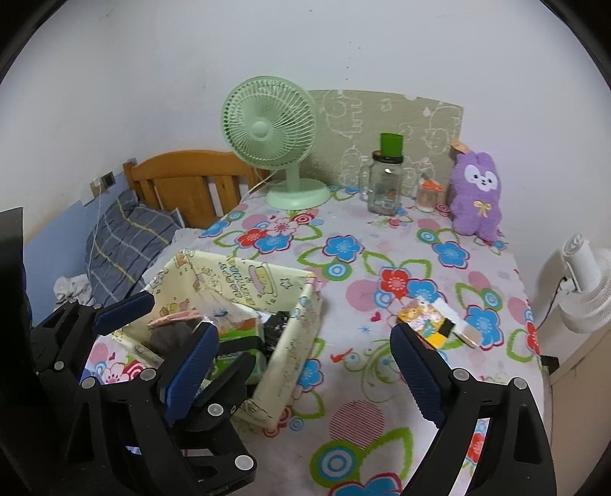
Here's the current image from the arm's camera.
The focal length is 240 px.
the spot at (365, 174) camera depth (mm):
613
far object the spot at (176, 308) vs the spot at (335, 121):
spot at (335, 121)
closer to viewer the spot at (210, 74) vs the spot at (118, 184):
spot at (210, 74)
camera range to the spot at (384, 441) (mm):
182
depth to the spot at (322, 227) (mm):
493
